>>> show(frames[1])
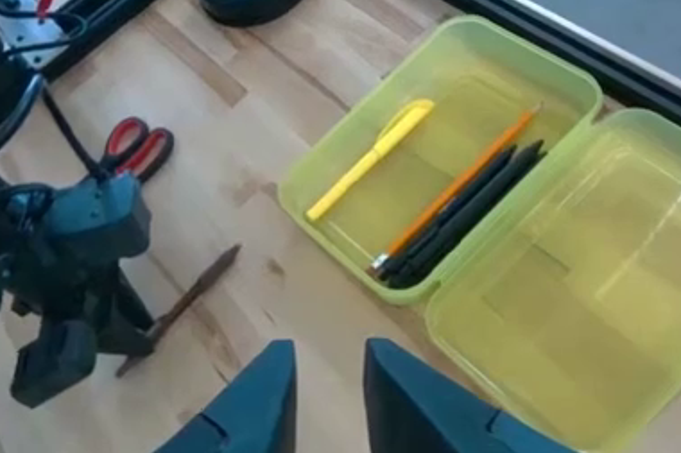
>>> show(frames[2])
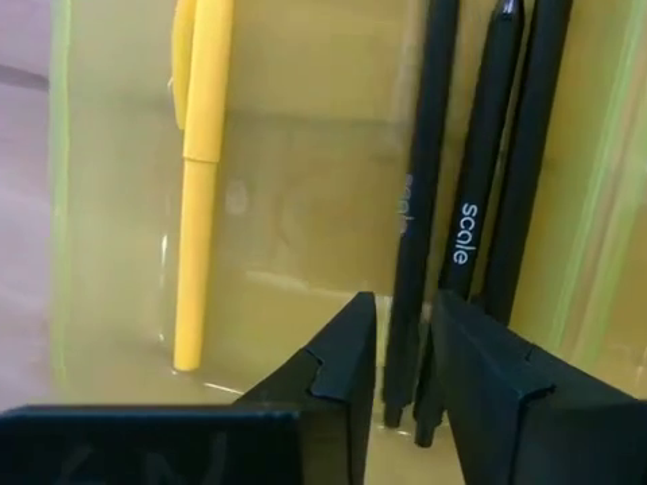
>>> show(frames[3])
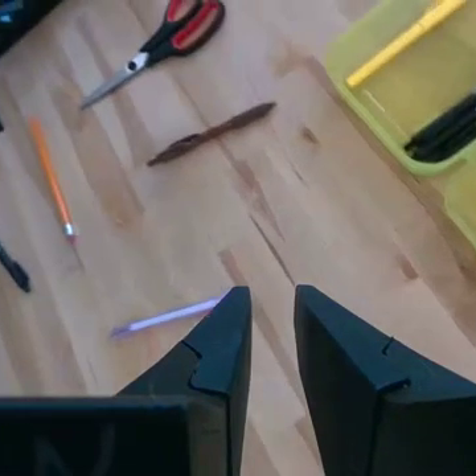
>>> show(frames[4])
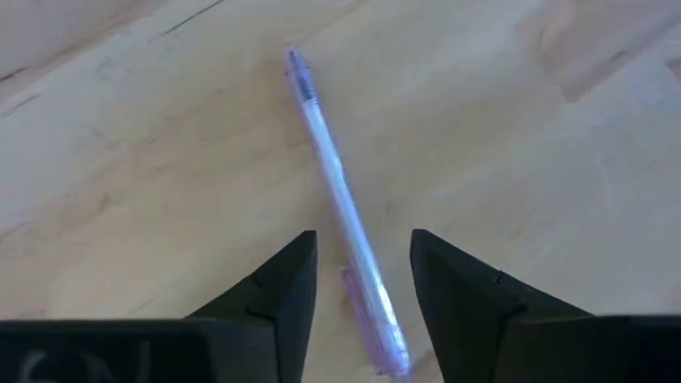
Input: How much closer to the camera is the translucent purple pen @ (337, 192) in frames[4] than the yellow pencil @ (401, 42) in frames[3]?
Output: 22.1 cm
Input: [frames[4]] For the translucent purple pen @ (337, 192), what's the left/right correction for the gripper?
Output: left: 1.1 cm
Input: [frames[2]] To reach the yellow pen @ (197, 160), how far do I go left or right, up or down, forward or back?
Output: left: 6.8 cm; up: 2.9 cm; forward: 4.9 cm
